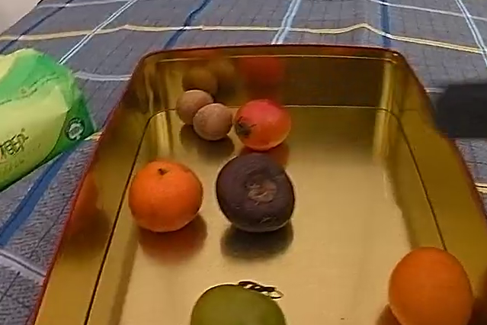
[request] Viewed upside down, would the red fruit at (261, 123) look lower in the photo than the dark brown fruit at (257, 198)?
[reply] yes
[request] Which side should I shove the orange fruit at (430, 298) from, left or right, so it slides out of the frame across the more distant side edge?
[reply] right
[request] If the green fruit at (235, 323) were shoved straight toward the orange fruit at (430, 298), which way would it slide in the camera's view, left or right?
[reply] right
